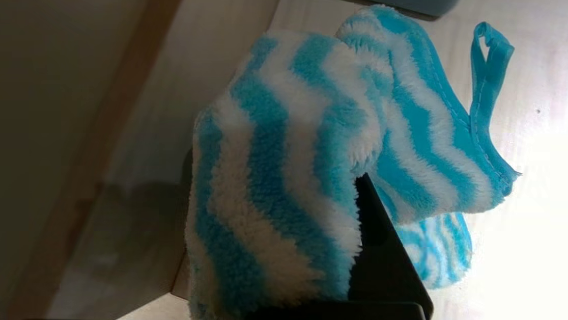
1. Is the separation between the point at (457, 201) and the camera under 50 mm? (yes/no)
no
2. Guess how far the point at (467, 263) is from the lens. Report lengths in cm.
approx. 25.8 cm
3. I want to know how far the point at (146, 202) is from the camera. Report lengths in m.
approx. 0.194 m
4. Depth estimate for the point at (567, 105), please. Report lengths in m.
approx. 0.288 m
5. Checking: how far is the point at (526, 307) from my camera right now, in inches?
approx. 10.1 in
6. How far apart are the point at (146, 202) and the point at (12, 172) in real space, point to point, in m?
approx. 0.076 m
